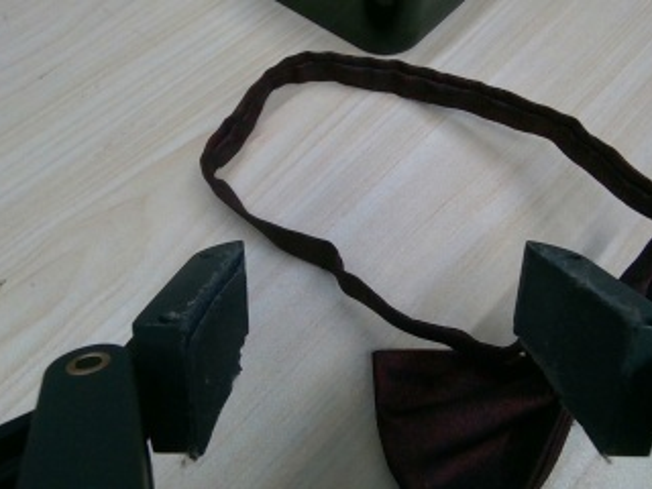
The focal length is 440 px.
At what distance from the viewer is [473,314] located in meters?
0.15

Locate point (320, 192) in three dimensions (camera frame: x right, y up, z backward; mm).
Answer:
(-2, 20, -170)

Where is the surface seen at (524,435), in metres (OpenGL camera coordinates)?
(0.057, -0.055, -0.124)

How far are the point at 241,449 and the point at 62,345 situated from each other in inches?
2.83

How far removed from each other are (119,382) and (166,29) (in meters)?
0.20

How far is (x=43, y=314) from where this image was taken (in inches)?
6.22

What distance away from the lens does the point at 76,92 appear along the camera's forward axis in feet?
0.67

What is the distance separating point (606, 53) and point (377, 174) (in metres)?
0.12

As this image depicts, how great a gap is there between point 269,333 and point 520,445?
0.08 m

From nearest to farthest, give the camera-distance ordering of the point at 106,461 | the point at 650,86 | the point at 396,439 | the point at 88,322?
the point at 106,461, the point at 396,439, the point at 88,322, the point at 650,86

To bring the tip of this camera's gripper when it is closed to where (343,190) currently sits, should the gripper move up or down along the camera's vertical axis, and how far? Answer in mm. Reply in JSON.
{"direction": "up", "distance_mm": 28}

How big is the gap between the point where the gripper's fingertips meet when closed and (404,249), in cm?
4.7

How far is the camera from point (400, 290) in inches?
5.97

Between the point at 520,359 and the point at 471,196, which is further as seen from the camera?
the point at 471,196

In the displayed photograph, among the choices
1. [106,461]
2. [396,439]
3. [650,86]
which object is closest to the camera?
[106,461]

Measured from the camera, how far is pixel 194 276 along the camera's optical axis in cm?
8.3

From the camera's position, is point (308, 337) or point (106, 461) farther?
point (308, 337)

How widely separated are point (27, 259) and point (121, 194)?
4.1 centimetres

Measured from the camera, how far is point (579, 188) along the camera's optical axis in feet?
0.54

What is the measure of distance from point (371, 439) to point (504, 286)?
0.07 meters

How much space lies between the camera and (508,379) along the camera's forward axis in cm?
13.2

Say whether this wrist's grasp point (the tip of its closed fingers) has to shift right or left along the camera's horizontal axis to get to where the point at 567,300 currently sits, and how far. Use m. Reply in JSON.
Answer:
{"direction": "right", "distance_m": 0.031}

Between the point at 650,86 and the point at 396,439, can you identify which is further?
the point at 650,86

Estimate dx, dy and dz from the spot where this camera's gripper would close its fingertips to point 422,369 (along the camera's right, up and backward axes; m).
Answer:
(0.016, -0.031, -0.023)

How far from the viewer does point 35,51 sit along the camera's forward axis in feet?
0.71

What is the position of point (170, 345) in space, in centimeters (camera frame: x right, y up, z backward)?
(-2.4, -1.5, -6.8)

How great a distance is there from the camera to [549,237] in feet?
0.51
